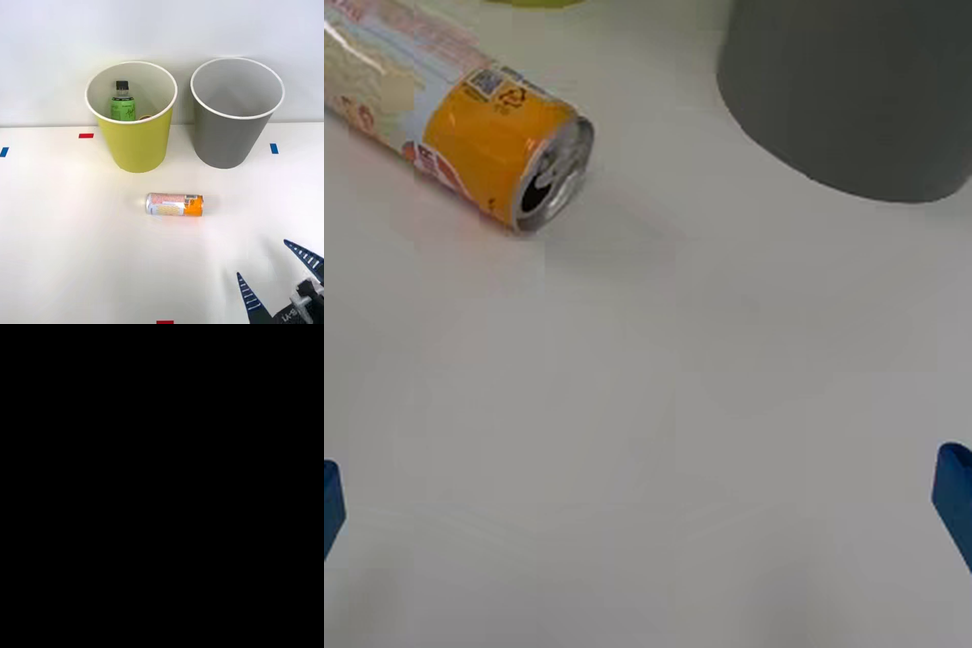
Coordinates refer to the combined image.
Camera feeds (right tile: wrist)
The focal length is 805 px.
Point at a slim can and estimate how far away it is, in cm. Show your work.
Location: (429, 98)
Edges: (392, 152), (467, 38)
Apparent span = sqrt((467 - 392)^2 + (152 - 38)^2) = 136 px
Physical span ≈ 5.4 cm
Distance from the camera = focal length * physical span / apparent span = 805 * 5.4 / 136 = 32.0 cm
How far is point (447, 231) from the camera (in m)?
0.317
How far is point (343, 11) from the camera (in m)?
0.316
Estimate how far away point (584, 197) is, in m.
0.354
